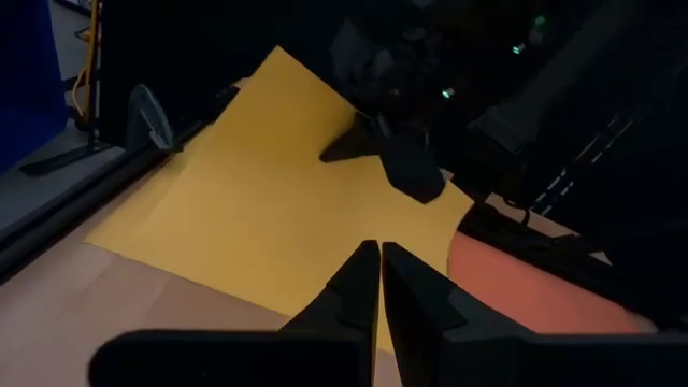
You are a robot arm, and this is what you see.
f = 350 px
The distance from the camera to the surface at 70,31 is 1.77 m.
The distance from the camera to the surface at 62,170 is 1.17 m.
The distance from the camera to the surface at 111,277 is 0.25 m.
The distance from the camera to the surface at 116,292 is 0.24 m.
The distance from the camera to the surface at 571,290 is 0.50 m.
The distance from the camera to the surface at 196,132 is 0.42 m.
